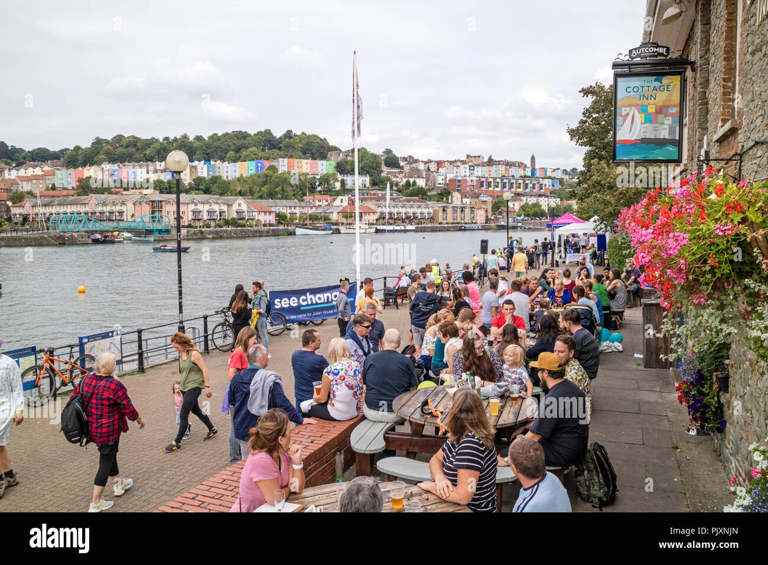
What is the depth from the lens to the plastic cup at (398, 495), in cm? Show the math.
Edge pixels: (397, 480), (394, 510)
Real size across the line of sight ≈ 19.7 cm
Size in pixels = √((397 - 394)² + (510 - 480)²) = 30 px
Focal length ≈ 540 px
Depth = focal length × real size / size in pixels = 540 × 19.7 / 30 = 354.6 cm
